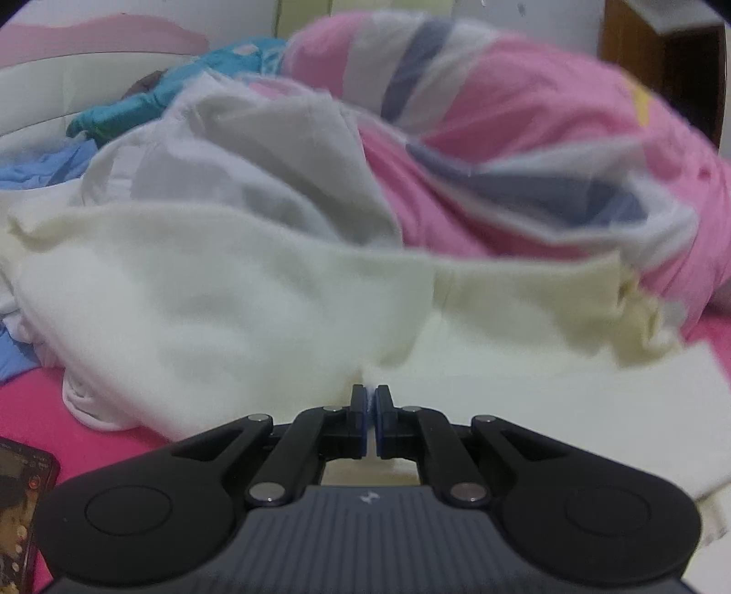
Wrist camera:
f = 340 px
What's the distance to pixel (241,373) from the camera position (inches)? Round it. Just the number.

7

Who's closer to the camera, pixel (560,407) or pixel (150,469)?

pixel (150,469)

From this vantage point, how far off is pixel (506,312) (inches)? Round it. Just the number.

11

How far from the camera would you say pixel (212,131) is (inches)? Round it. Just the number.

9

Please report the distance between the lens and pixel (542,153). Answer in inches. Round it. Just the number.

9

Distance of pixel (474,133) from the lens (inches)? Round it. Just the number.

11

